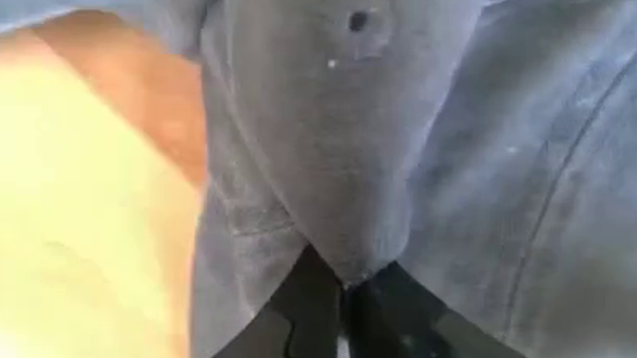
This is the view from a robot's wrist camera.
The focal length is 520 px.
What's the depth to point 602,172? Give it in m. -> 0.152 m
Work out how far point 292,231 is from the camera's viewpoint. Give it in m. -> 0.112 m
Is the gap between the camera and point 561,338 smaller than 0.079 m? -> nope
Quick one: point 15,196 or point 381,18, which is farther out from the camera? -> point 15,196
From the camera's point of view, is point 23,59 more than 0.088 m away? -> yep
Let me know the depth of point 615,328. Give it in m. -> 0.161 m
